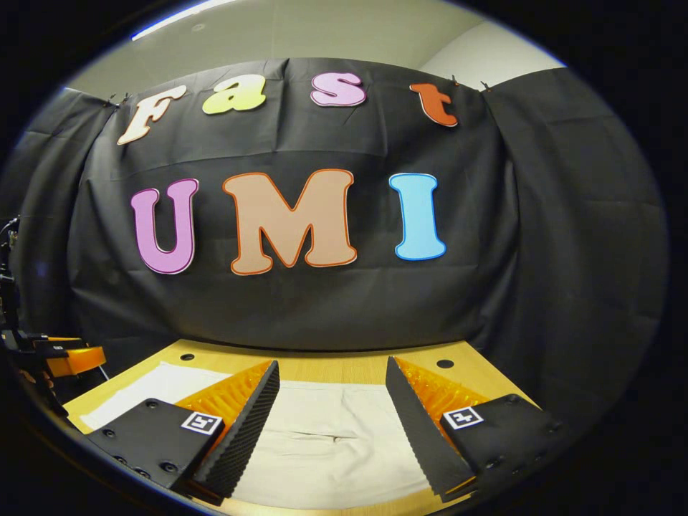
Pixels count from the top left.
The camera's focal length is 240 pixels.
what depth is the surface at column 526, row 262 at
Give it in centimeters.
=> 68.5
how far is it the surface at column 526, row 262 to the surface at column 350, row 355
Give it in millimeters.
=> 761
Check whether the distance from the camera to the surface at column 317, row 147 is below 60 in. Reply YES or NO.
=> YES.
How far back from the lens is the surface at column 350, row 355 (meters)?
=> 0.675
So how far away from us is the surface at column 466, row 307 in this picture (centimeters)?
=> 69.5
